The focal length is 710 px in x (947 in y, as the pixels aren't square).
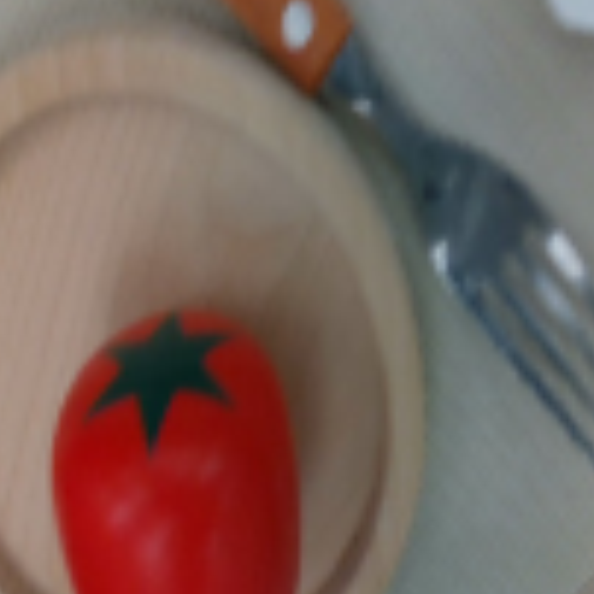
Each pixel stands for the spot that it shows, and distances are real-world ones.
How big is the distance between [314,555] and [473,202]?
81mm

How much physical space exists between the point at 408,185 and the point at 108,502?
0.279ft

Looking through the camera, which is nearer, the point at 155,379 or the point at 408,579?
the point at 155,379

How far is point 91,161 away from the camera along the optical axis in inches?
6.52

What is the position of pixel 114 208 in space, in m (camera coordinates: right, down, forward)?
(-0.043, -0.015, 0.169)

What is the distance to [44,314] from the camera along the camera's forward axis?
0.178 m

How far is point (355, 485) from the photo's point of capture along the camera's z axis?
184 millimetres

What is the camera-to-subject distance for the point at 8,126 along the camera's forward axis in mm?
156

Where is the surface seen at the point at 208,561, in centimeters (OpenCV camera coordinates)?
(-1.8, 3.9, 14.2)

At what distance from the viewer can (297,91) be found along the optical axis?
0.156 meters

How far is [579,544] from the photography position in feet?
0.644

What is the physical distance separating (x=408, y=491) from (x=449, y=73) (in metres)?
0.074

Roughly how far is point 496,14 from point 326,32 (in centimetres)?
3.9

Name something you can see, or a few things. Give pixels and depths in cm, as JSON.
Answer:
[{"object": "red tomato", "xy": [179, 502], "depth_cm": 13.9}, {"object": "fork", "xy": [485, 238], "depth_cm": 16.8}]

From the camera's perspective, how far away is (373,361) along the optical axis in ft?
0.567

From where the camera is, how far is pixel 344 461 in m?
0.182
